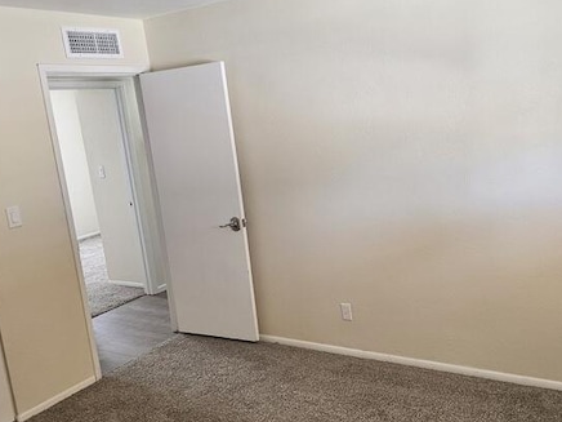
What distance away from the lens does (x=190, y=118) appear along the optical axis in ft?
11.7

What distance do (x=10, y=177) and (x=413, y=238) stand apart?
2367mm

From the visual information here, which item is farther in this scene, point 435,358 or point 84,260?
point 84,260

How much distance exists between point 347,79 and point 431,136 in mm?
622

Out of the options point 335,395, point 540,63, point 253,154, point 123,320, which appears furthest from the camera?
point 123,320

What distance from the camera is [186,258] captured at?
389 centimetres

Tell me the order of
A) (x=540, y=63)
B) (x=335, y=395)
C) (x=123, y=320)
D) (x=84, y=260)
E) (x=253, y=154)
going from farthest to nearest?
(x=84, y=260) → (x=123, y=320) → (x=253, y=154) → (x=335, y=395) → (x=540, y=63)

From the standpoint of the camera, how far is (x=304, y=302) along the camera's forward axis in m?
3.48

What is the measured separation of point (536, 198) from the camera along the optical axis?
244 centimetres

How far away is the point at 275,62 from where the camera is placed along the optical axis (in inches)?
126

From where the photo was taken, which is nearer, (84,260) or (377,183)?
(377,183)

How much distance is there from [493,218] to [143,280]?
12.3ft

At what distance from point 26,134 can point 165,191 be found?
3.36 feet

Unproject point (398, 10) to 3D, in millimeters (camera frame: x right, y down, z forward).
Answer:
(651, -1102, 2671)

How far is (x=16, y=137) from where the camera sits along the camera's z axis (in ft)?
10.1

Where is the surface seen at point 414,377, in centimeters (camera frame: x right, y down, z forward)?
(79, 98, 293)

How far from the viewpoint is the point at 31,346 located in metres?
3.18

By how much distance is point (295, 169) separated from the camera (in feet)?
10.8

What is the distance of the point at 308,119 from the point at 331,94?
23 centimetres

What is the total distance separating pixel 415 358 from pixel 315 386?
0.64 meters

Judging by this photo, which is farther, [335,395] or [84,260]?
[84,260]

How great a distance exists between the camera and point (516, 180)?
8.15 feet

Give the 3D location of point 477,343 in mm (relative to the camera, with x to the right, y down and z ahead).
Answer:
(1133, 765, 2805)
